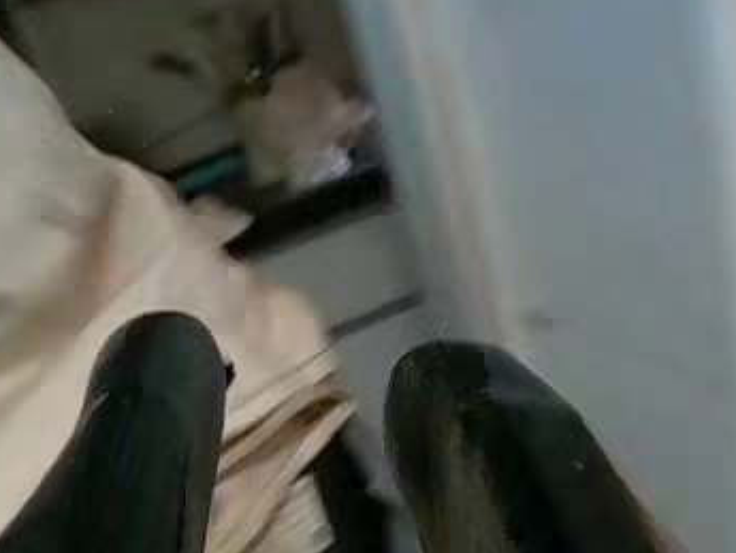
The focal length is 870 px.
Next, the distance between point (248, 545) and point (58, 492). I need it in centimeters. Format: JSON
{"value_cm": 38.8}
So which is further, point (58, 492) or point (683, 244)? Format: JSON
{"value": "point (683, 244)"}
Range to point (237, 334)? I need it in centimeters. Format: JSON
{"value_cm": 42.0}
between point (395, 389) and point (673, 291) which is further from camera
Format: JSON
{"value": "point (673, 291)"}
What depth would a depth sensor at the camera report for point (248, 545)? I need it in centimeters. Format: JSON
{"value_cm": 43.1}
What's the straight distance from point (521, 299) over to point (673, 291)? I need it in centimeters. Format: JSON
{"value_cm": 9.1}
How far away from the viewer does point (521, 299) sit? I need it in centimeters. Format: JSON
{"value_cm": 37.8}
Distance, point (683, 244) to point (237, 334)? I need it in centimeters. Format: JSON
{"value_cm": 21.5}
